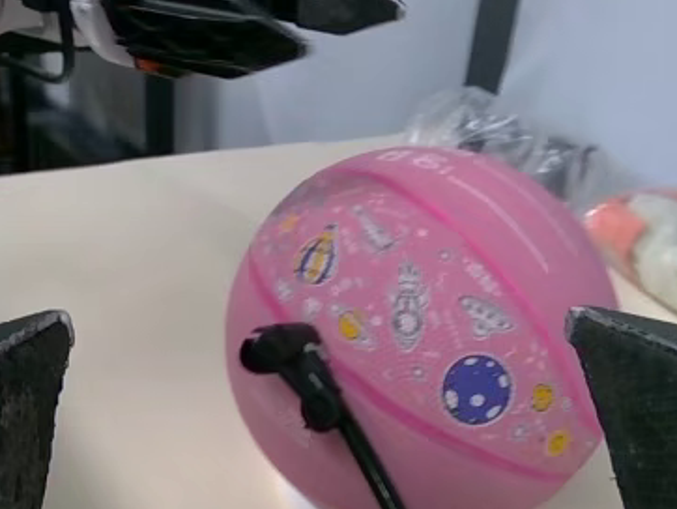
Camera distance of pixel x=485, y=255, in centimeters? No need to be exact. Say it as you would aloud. twenty-seven centimetres
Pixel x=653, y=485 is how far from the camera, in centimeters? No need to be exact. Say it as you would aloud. nine centimetres
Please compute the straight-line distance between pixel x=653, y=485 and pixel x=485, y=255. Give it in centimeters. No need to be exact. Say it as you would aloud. nineteen centimetres
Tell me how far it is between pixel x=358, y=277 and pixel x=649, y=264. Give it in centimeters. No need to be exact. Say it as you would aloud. thirty-nine centimetres
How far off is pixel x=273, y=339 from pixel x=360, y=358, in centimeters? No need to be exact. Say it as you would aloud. four centimetres
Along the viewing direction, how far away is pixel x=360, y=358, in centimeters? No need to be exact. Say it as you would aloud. twenty-six centimetres
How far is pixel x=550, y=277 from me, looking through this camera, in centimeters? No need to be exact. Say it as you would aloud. twenty-eight centimetres
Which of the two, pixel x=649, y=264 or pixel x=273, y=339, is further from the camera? pixel x=649, y=264
